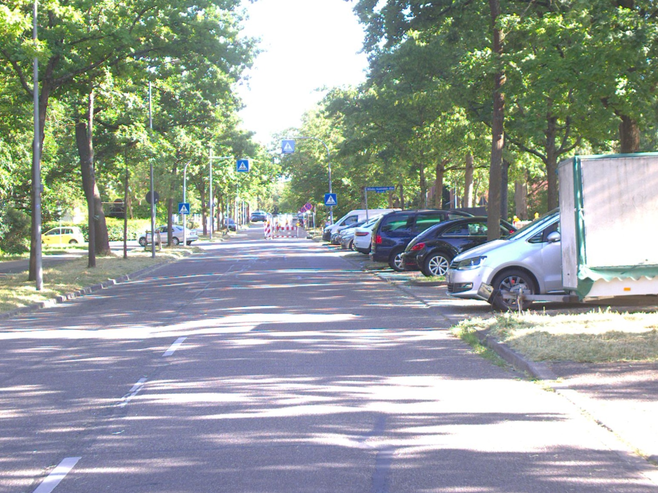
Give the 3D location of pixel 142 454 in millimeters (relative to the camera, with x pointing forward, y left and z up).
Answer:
(10025, 1269, -1409)

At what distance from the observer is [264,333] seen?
20.2 metres

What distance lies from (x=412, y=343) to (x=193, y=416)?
22.7 feet

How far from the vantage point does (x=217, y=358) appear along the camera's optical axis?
16782 mm

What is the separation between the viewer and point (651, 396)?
503 inches

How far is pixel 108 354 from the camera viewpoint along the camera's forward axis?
60.1 ft

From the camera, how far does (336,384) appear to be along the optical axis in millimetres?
13895

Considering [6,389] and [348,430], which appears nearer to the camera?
[348,430]

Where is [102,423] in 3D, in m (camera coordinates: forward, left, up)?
(11.76, 1.81, -1.41)

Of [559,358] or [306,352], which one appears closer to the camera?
[559,358]

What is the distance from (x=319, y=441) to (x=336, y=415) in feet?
4.33

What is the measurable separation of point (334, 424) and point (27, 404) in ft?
10.9

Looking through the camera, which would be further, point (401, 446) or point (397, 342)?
point (397, 342)

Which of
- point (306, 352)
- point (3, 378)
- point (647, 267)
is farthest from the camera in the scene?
point (647, 267)

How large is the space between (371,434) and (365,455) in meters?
0.96

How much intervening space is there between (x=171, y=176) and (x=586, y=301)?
55.3 metres

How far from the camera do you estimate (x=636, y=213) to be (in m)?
20.1

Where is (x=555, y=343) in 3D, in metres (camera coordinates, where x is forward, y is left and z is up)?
(16.02, -2.46, -1.05)

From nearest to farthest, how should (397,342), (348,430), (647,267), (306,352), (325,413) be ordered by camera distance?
1. (348,430)
2. (325,413)
3. (306,352)
4. (397,342)
5. (647,267)

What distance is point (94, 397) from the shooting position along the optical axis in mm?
13746

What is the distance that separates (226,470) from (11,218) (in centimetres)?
6554

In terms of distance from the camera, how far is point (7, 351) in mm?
19345

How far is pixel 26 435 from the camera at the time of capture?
438 inches
